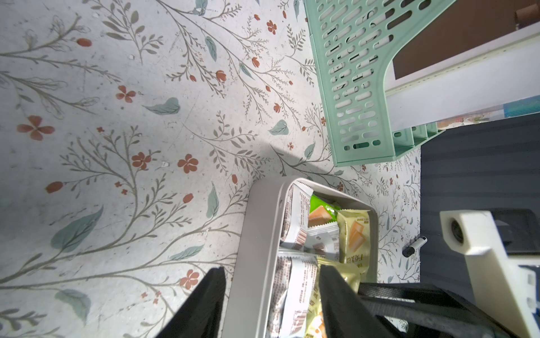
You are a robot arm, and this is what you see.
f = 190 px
Q1. What distance separates the spot at pixel (x=431, y=67) from the table at (x=116, y=146), in mm? A rough figure will do. Use a full sentence.
A1. Between the spot at pixel (x=431, y=67) and the table at (x=116, y=146), the distance is 305mm.

Q2. How far away from the viewer does the table at (x=116, y=146) sit, in mm? A rough figure will do. Use a full sentence.
A2. Measured from the camera, the table at (x=116, y=146) is 142mm away.

Q3. Depth estimate for the spot at pixel (x=53, y=178), please. Use mm. A rough figure will do. Use a full sentence.
A3. Relative to the camera, the spot at pixel (x=53, y=178) sits at a depth of 121mm.

Q4. Compute the depth of the spot at pixel (x=83, y=192) in camera coordinates. Use mm. A rough figure will do. Use a full sentence.
A4. The distance between the lens and the spot at pixel (x=83, y=192) is 129mm.

Q5. What distance is the spot at pixel (x=59, y=158) from the camera at, in mm? A rough figure will do. Use a full sentence.
A5. The distance from the camera to the spot at pixel (x=59, y=158) is 124mm.

Q6. which one is more distant the spot at pixel (x=431, y=67) or the spot at pixel (x=329, y=118)
Use a full sentence.
A6. In terms of distance to the camera, between the spot at pixel (x=431, y=67) and the spot at pixel (x=329, y=118) the larger belongs to the spot at pixel (x=329, y=118).

Q7. the camera and the spot at pixel (x=492, y=206) less than 1000mm apart?
A7. yes

